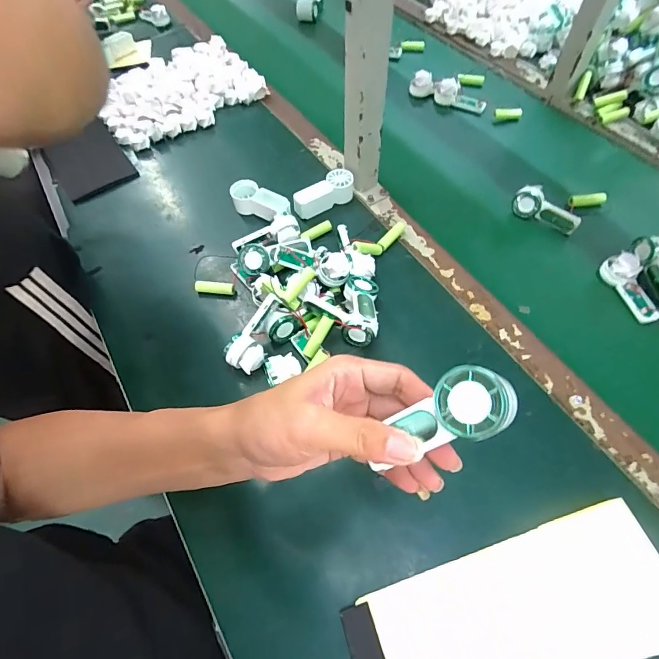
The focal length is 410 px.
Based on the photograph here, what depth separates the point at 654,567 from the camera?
1.160 feet

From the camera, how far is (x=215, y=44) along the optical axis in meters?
0.868

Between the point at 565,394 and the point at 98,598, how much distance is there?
0.479 meters

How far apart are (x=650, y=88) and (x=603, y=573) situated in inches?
29.93

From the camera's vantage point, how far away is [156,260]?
58.6 cm

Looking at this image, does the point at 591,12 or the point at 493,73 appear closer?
the point at 591,12

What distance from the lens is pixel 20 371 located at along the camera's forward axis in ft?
1.583

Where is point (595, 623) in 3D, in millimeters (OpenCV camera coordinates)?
(227, 251, 346)

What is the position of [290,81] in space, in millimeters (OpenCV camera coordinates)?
(-105, -674, 1101)

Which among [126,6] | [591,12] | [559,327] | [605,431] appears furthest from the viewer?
[126,6]

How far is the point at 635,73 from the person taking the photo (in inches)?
27.58

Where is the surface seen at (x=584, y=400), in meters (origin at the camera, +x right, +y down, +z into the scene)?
(0.283, 0.078, 0.450)

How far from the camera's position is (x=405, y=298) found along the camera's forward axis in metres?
0.526

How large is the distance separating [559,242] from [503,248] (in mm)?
76

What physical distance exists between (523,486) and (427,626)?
15.6 cm

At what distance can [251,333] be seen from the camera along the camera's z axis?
463 mm

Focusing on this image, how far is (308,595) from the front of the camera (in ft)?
1.211

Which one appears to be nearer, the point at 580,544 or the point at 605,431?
the point at 580,544

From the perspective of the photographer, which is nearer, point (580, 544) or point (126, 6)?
point (580, 544)

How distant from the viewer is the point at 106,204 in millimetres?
664

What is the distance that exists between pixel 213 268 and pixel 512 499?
1.477 ft

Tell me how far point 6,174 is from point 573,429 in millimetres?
695

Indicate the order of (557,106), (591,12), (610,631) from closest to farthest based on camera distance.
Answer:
(610,631) → (591,12) → (557,106)
